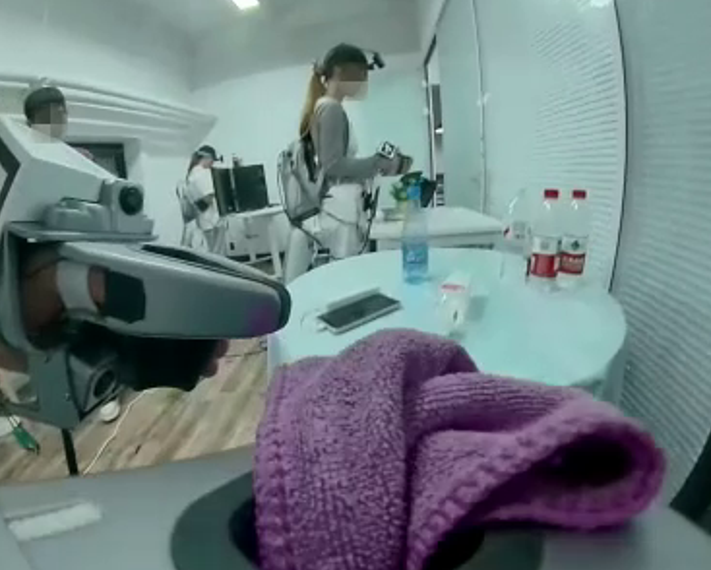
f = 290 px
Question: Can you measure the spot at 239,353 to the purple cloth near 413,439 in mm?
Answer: 1872

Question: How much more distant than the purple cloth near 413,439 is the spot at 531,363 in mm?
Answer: 292

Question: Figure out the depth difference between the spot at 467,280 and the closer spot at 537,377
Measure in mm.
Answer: 171

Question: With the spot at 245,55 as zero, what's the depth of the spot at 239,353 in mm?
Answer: -1154

